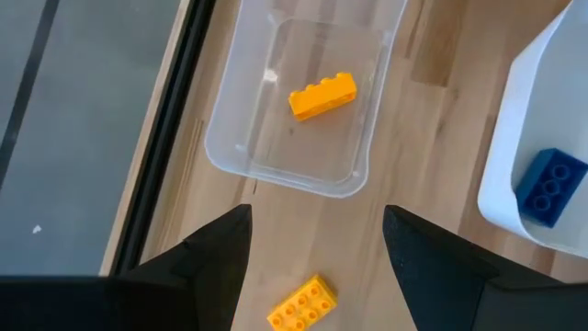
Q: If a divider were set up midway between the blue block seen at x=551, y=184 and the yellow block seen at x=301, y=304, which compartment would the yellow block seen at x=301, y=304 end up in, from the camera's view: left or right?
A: left
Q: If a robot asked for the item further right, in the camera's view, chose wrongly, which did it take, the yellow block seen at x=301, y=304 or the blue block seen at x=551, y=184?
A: the yellow block
